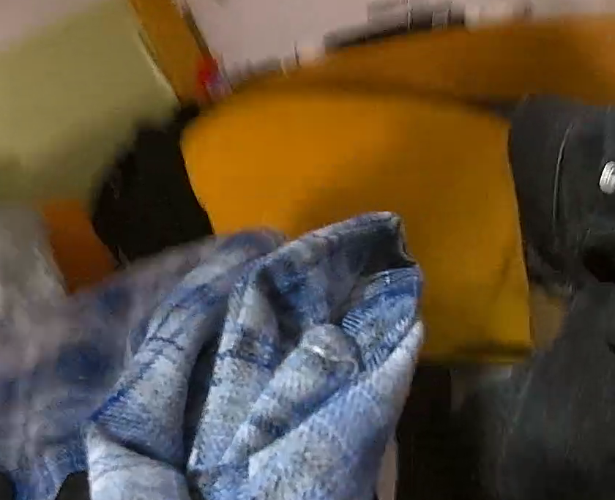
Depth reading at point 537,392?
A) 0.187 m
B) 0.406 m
A
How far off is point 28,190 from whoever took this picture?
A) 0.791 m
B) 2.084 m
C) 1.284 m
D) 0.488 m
A
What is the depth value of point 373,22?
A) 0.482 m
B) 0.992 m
A
